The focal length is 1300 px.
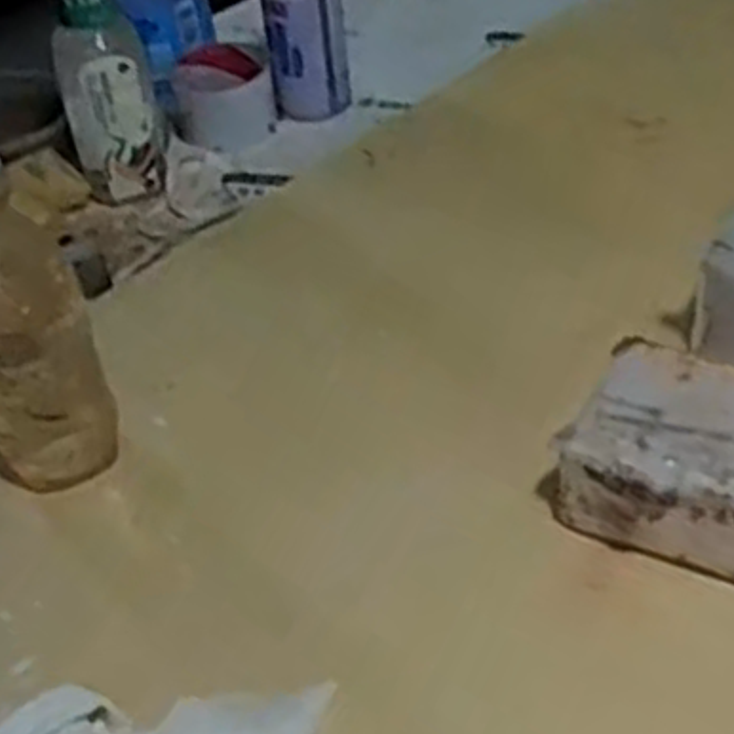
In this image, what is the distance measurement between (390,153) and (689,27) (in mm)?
322

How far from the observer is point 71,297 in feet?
2.269

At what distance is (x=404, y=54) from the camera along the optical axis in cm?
110.0

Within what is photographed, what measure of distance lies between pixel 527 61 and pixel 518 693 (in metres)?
0.637

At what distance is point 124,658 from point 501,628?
0.625 ft

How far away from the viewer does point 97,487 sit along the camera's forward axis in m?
0.748

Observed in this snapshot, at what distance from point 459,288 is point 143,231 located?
243 mm

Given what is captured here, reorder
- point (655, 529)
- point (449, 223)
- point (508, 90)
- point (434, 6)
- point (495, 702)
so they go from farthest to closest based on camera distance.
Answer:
point (434, 6) → point (508, 90) → point (449, 223) → point (655, 529) → point (495, 702)

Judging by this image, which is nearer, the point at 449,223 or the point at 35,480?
the point at 35,480

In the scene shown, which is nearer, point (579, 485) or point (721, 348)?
point (579, 485)

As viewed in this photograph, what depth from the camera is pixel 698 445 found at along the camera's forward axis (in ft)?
2.152

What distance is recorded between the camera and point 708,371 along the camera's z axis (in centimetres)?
69.3

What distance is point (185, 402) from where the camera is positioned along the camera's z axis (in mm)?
774

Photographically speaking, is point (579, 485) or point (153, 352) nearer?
point (579, 485)

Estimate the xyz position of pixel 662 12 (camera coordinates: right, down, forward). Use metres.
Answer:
(0.261, -0.313, 1.130)

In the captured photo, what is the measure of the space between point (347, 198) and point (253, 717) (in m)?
0.425

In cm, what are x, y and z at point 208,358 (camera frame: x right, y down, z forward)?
(-9.7, -0.5, 80.2)

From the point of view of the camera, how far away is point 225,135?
3.357 ft

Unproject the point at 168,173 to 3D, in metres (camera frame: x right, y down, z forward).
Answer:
(-0.150, -0.146, 0.982)

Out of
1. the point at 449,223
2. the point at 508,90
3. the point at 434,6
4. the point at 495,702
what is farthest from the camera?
the point at 434,6

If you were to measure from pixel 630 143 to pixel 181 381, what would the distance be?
423 mm

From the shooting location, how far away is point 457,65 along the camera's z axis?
1090mm

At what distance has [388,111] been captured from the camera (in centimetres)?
103.3
